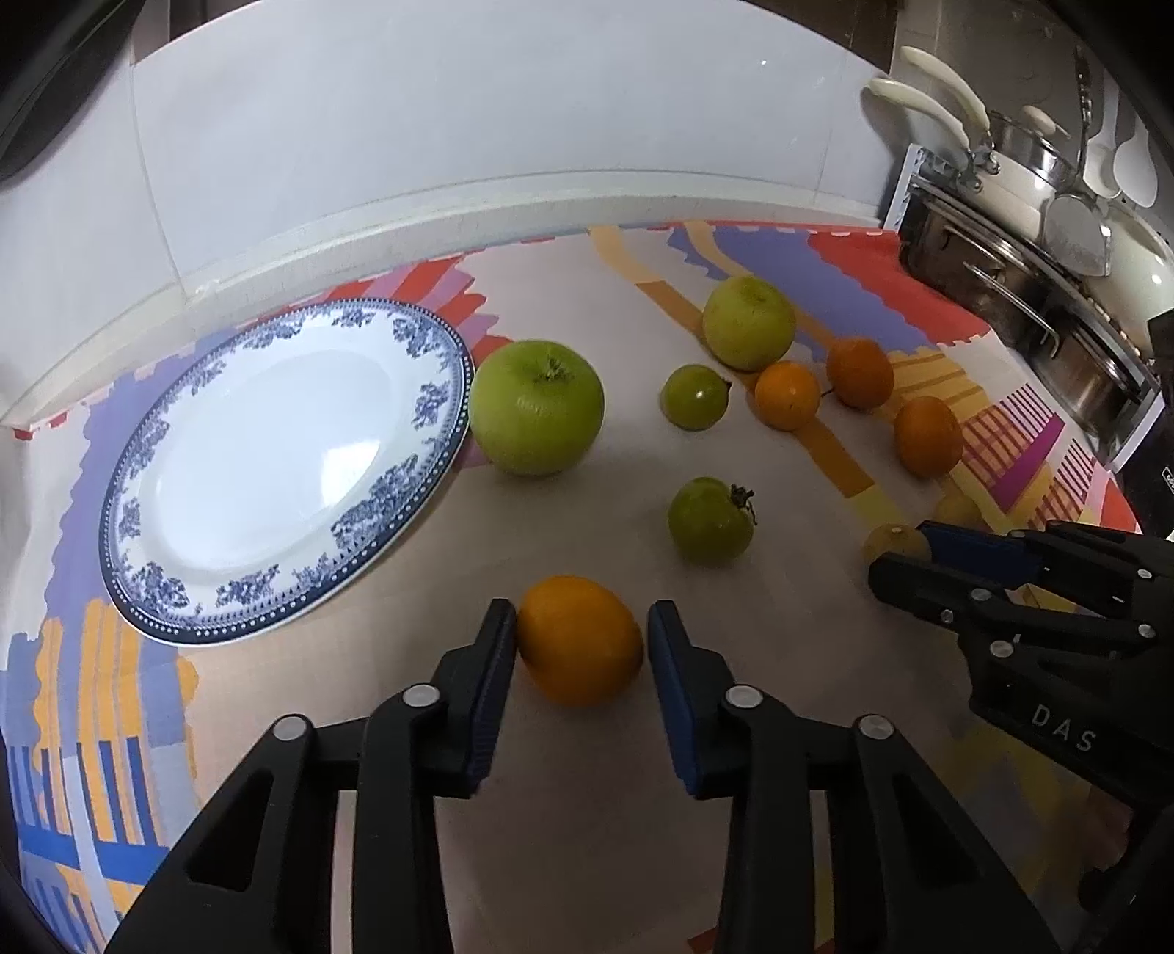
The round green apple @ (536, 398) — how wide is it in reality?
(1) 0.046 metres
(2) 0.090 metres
(1)
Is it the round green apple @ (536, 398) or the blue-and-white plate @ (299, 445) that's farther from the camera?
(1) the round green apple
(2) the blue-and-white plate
(2)
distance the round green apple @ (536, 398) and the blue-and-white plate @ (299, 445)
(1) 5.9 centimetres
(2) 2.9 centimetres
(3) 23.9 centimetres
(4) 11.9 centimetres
(4)
